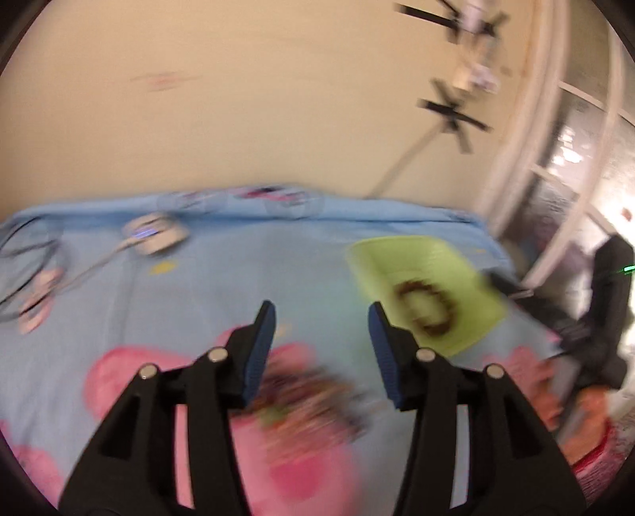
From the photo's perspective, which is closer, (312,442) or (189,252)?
(312,442)

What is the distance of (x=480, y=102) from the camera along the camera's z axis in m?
0.377

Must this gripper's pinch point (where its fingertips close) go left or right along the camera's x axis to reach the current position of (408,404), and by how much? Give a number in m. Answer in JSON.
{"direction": "right", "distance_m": 0.028}

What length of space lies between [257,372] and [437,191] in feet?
1.812

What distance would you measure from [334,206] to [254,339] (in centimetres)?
33.2

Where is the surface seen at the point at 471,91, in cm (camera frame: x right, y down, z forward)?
(28.1, -30.0, 31.7)

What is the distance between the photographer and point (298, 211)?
372 millimetres

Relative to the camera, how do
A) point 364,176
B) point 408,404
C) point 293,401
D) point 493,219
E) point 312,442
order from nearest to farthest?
1. point 408,404
2. point 312,442
3. point 293,401
4. point 364,176
5. point 493,219

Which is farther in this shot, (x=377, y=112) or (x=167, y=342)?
(x=377, y=112)

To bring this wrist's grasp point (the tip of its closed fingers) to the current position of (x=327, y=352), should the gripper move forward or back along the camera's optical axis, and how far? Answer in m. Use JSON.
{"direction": "forward", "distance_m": 0.093}

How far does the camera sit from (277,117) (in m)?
0.311

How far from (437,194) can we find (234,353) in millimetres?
558

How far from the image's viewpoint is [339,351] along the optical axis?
0.745 feet

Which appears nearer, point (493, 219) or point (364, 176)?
point (364, 176)

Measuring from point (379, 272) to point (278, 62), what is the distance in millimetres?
325

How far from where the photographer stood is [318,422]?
0.545ft

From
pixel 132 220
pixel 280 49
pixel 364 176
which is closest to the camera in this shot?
pixel 280 49

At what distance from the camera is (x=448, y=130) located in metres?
0.408

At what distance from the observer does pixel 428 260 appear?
34.9 centimetres

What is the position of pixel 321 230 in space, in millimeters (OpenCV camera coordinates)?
(2, -36, 383)

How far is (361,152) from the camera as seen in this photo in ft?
1.282

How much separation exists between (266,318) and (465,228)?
0.551m

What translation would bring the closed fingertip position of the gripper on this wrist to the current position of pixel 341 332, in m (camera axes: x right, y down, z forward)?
(0.022, 0.048, 0.116)

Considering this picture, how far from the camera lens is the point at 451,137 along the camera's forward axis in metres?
0.424

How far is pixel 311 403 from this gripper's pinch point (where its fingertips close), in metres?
0.104

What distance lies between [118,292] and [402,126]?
1.615ft

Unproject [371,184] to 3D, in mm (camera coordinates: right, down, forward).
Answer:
(96, -128, 441)
